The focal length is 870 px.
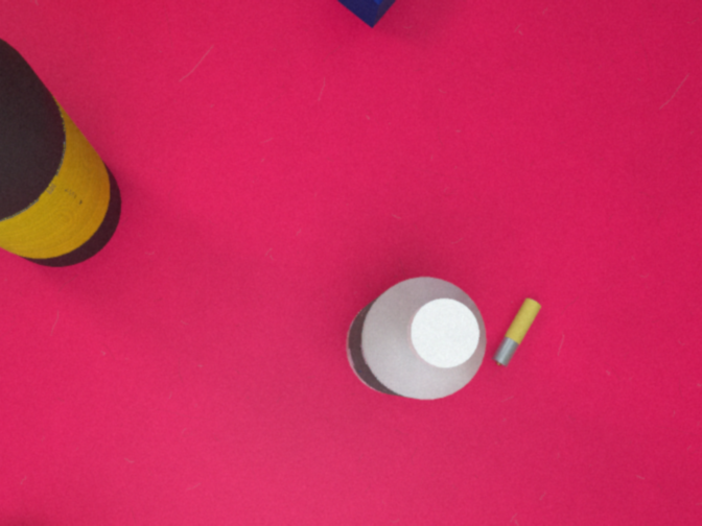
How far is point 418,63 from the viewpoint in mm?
559

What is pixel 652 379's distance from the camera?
54.6cm

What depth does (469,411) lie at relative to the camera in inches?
20.98

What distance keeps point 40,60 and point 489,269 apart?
310 mm

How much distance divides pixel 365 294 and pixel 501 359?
0.092m

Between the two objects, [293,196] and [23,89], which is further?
[293,196]

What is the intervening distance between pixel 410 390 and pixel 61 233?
19.4 centimetres

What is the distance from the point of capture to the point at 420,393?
1.378ft

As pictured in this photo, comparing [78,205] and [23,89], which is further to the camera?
[78,205]

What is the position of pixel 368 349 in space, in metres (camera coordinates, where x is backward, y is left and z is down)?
(-0.424, -0.008, 0.042)

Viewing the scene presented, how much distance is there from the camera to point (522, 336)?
53.3 centimetres

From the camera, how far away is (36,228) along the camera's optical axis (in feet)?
1.342

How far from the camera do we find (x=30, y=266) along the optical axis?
0.519 meters

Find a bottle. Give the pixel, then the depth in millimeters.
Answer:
(417, 340), 380 millimeters

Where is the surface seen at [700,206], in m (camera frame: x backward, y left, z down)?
(-0.564, -0.224, -0.037)

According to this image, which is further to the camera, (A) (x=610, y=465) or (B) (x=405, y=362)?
(A) (x=610, y=465)

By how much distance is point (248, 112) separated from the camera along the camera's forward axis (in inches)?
21.44

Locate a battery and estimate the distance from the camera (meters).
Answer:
(516, 332), 0.532 meters

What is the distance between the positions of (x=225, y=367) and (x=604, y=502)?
0.245 m
